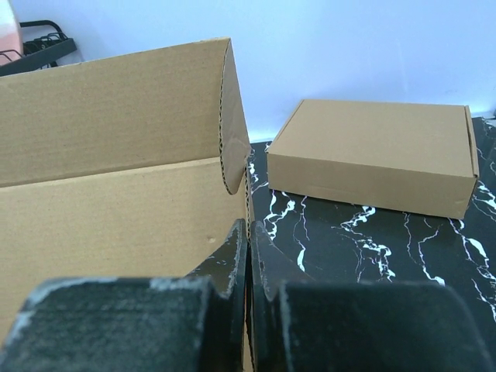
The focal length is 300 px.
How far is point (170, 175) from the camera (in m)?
0.18
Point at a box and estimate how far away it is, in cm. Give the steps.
Position in the image: (400, 156)
Edge pixels: (275, 139), (477, 164)
Size in pixels = sqrt((477 - 275)^2 + (164 - 139)^2) = 204 px
Real size: about 25.6 cm
Distance = focal length * real size / size in pixels = 300 * 25.6 / 204 = 37.6 cm
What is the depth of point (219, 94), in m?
0.15
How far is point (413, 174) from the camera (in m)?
0.36
